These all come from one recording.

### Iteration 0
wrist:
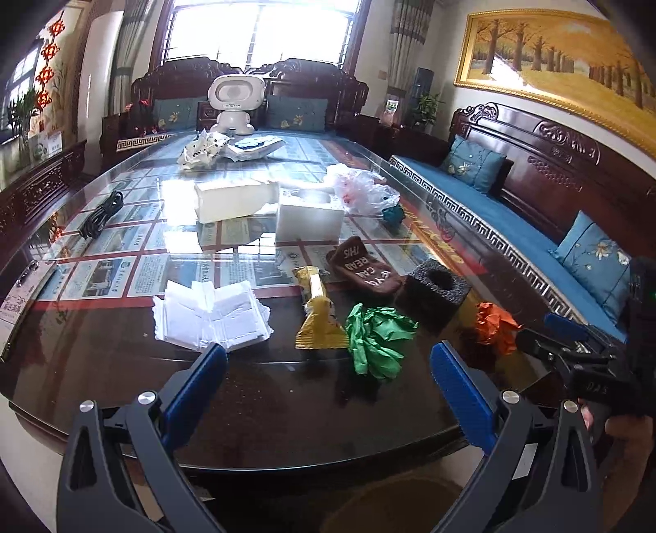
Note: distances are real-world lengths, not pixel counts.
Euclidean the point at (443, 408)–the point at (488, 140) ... 193 centimeters
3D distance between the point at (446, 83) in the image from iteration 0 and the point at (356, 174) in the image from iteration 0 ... 233 centimeters

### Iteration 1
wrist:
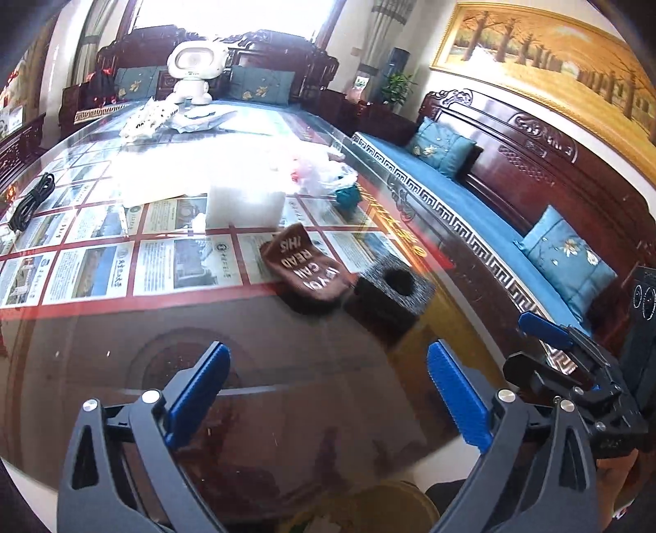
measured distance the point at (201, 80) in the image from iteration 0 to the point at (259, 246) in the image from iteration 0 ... 228 centimeters
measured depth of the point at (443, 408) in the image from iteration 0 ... 17 centimeters
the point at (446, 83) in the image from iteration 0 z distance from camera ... 169 centimeters
